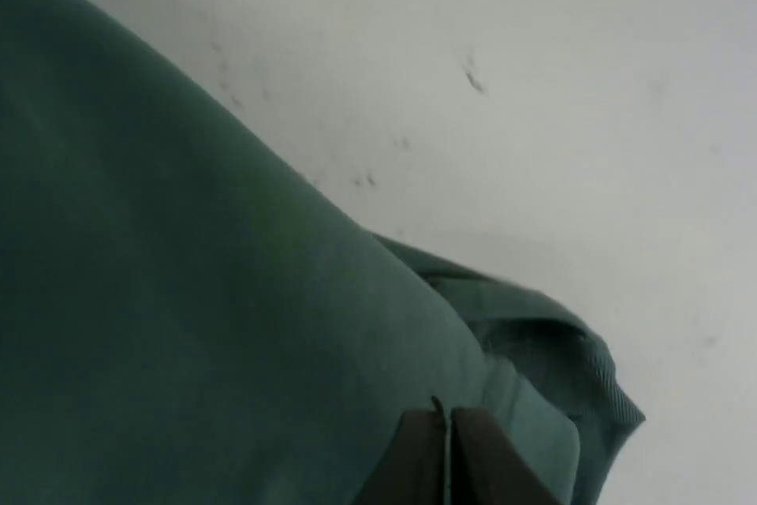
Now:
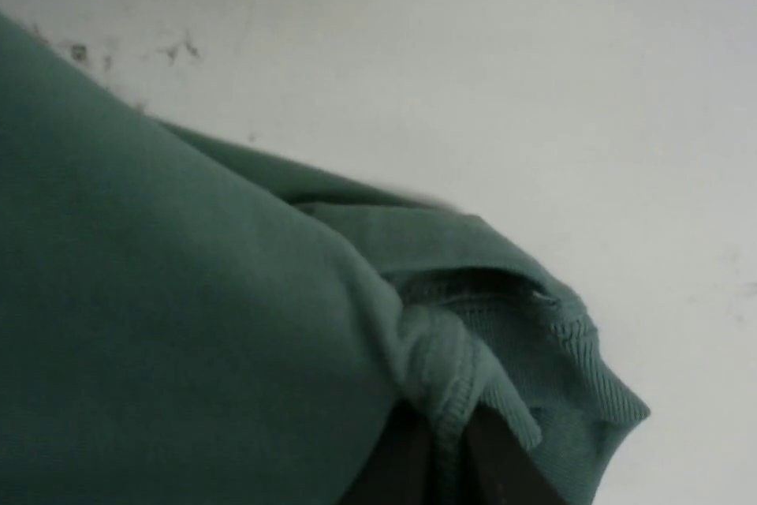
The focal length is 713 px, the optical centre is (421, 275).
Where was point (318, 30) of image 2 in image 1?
[448, 176]
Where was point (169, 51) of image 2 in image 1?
[357, 181]
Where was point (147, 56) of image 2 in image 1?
[343, 183]
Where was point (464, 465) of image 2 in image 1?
on the gripper
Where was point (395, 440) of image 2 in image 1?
on the gripper
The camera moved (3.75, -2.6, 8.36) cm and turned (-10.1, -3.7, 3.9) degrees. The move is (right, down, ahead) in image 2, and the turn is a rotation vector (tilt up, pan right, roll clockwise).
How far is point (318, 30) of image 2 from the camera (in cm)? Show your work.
Match in image 1: (448, 176)
Lens distortion: small
Corrected for the turn = (448, 176) rotated by (10.1, 3.7, -3.9) degrees = (485, 39)
Parallax in x = 485 − 318 = 167 px
Pixels from centre = 485 − 421 = 64 px
Depth = (focal length × move right − pixels from centre × move ahead) / parallax = (713 × 3.75 − 64 × 8.36) / 167 = (2673.75 − 535.04) / 167 = 2138.71 / 167 = 12.8 cm
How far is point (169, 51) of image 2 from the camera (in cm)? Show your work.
Match in image 1: (357, 181)
Lens distortion: small
Corrected for the turn = (357, 181) rotated by (10.1, 3.7, -3.9) degrees = (391, 53)
Parallax in x = 391 − 169 = 222 px
Pixels from centre = 391 − 421 = -30 px
Depth = (focal length × move right − pixels from centre × move ahead) / parallax = (713 × 3.75 − (-30) × 8.36) / 222 = (2673.75 − (-250.8)) / 222 = 2924.55 / 222 = 13.2 cm
